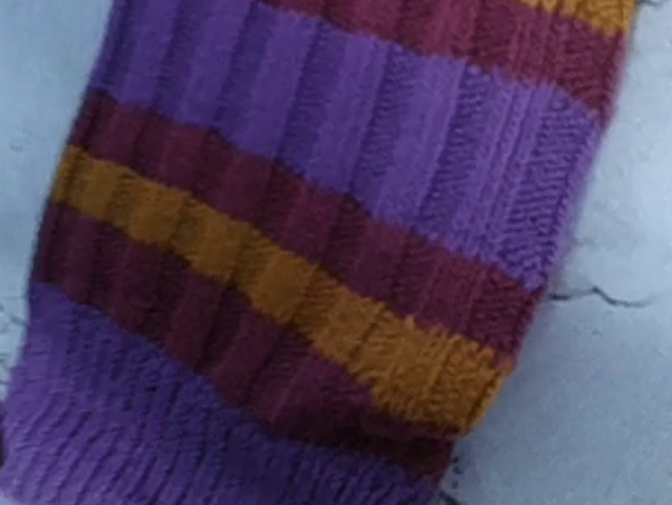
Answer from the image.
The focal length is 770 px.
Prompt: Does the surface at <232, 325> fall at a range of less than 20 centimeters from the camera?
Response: Yes

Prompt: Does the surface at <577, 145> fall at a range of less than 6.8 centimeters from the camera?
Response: No

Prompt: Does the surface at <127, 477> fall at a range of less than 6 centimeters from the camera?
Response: No

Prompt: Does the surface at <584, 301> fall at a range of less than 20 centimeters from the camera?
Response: Yes

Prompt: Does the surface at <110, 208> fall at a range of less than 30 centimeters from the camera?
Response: Yes

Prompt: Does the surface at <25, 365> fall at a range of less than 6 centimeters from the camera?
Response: No

